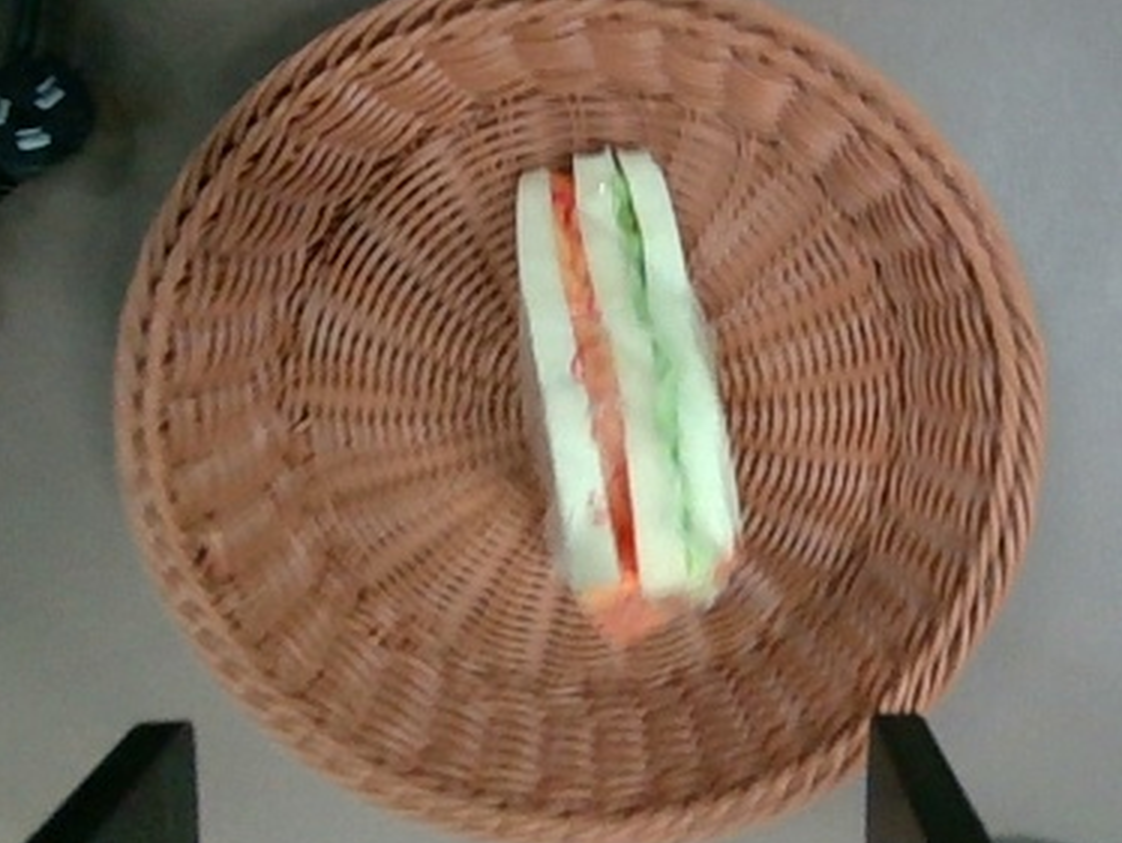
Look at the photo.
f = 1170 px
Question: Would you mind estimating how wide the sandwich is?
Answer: 5.2 cm.

